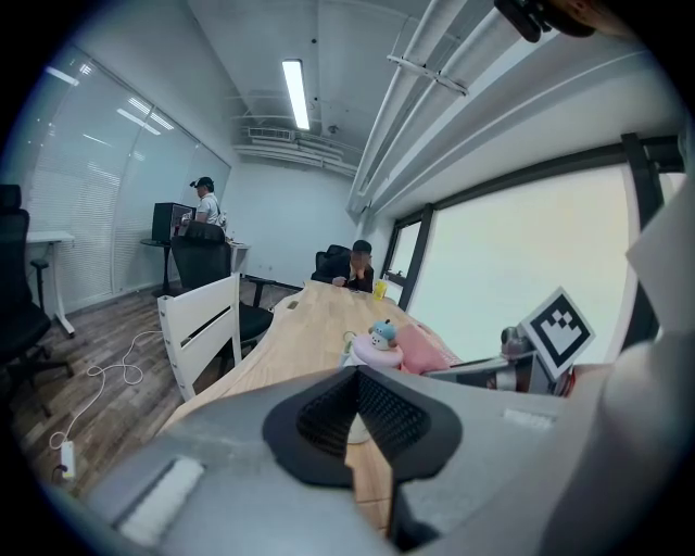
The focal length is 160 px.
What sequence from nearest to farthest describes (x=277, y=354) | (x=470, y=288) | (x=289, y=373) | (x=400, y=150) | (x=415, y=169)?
1. (x=289, y=373)
2. (x=277, y=354)
3. (x=470, y=288)
4. (x=400, y=150)
5. (x=415, y=169)

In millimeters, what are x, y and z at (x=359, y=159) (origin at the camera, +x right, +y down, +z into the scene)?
(181, -2498, 2876)

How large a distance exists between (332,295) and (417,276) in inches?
39.86

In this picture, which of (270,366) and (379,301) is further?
(379,301)

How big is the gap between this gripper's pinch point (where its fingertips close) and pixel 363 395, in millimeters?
27

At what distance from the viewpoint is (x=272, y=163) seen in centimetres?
304.3

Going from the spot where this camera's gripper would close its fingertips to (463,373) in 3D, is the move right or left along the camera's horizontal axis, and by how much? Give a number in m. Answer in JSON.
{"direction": "right", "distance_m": 0.110}

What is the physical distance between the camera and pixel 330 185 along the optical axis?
3.308 m

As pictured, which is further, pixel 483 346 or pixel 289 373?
pixel 483 346

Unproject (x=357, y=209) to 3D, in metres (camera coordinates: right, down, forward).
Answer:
(0.134, -1.437, 3.082)

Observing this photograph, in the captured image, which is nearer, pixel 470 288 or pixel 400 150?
pixel 470 288

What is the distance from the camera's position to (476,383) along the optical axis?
128 millimetres

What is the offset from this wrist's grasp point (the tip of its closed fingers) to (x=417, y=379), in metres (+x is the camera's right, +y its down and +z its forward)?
(0.031, 0.004, -0.027)

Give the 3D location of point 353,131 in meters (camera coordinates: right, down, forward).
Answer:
(0.041, -2.591, 2.246)

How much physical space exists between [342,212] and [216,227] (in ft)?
8.958

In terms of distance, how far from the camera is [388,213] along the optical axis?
225.4 centimetres

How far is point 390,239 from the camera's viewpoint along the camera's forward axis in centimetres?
248.2

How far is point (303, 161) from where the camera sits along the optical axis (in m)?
2.847

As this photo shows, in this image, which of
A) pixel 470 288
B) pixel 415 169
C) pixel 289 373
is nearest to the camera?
pixel 289 373

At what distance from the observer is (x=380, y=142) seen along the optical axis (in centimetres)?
111.3

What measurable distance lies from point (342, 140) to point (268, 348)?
3.603 meters

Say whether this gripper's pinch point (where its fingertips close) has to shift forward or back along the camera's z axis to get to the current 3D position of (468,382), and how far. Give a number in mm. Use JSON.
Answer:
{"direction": "forward", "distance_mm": 23}

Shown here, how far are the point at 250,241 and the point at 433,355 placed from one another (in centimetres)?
399.0

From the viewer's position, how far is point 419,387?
7.1 centimetres

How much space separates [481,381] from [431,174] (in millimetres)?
1439

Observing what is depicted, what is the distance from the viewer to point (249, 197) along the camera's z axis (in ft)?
10.125

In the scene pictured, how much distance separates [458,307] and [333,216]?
3102 mm
